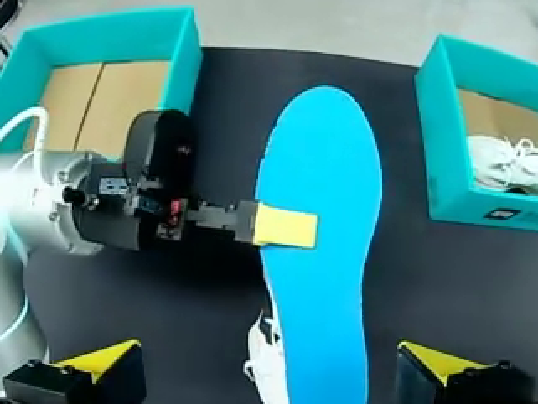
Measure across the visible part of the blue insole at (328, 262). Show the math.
Actual size ≈ 6.5 cm
Edges: (263, 262), (364, 262)
Apparent size = 364 − 263 = 101 px
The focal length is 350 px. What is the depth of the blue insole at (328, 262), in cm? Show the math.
Distance = focal length × actual size ÷ apparent size = 350 × 6.5 ÷ 101 = 22.5 cm
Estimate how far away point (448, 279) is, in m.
0.526
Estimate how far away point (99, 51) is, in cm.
59.0
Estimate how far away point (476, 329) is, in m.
0.503
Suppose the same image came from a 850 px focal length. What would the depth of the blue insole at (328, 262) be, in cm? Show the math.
Distance = focal length × actual size ÷ apparent size = 850 × 6.5 ÷ 101 = 54.7 cm
